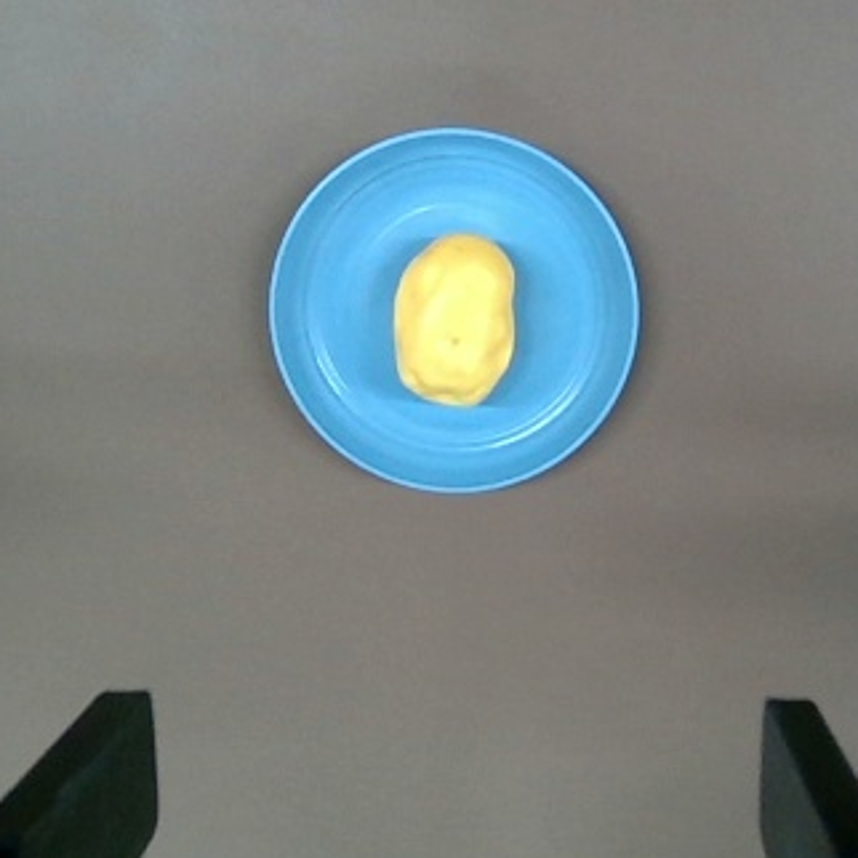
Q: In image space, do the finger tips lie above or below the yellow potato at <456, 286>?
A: Below
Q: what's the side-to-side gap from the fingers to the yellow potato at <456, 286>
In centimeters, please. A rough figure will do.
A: Left by 3 cm
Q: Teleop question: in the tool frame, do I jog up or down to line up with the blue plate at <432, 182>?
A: Up
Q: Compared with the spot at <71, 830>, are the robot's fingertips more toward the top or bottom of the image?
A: Top
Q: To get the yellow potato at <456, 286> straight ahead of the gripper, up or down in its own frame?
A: Up
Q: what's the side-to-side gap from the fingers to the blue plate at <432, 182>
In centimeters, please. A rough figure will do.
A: Left by 4 cm
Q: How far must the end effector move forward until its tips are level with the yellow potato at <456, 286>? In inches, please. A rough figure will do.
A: Approx. 15 in
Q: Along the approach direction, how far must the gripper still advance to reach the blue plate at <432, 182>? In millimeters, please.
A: Approx. 410 mm
